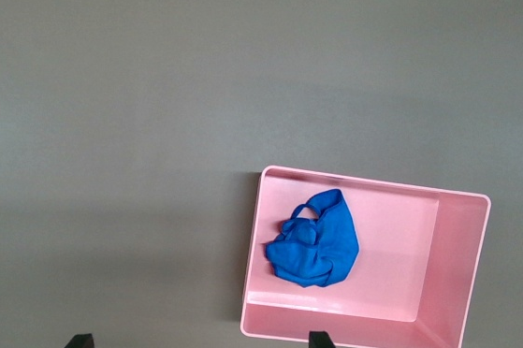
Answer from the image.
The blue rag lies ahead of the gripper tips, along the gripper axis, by 385 millimetres.
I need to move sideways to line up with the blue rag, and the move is 149 millimetres to the right.
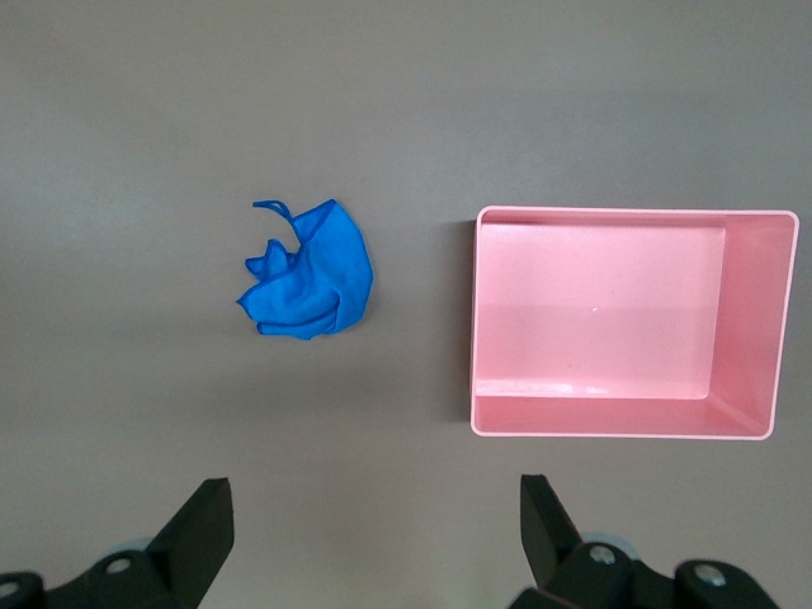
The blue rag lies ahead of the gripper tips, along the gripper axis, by 403 millimetres.
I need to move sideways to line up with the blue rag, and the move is 96 millimetres to the left.
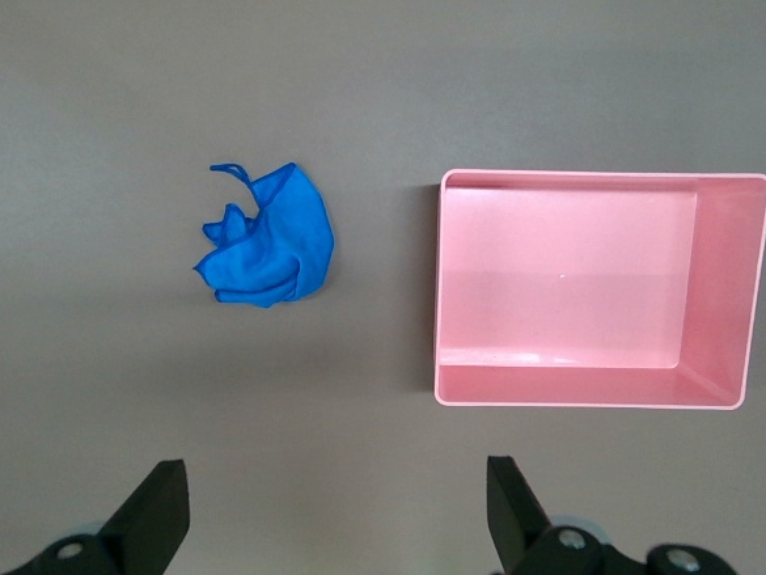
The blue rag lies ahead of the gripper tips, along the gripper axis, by 407 millimetres.
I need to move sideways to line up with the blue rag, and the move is 97 millimetres to the left.
